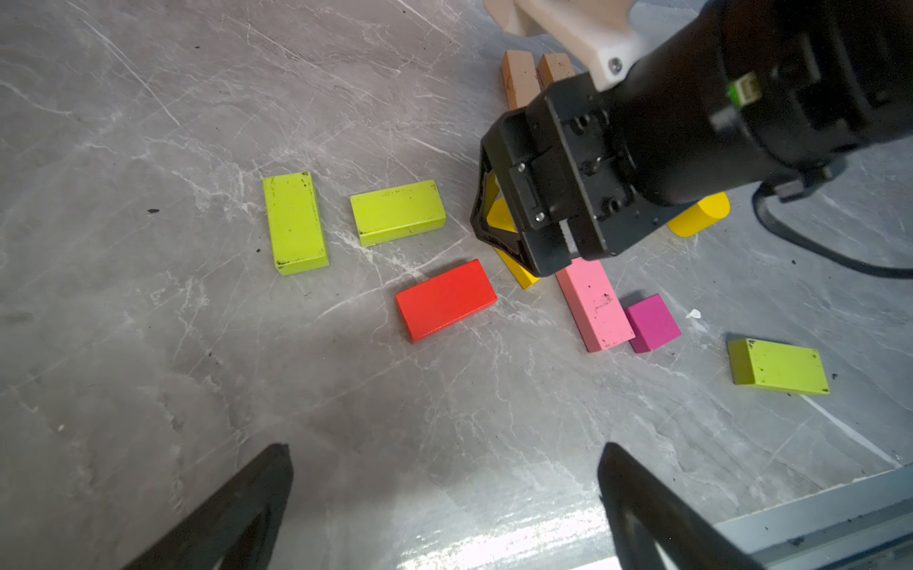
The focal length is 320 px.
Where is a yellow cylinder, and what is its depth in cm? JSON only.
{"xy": [711, 208], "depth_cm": 24.1}
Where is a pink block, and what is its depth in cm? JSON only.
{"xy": [597, 311], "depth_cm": 21.6}
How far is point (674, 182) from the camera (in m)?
0.116
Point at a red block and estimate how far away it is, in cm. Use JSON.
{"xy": [458, 293], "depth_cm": 20.6}
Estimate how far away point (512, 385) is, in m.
0.207
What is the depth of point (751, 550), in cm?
20.0
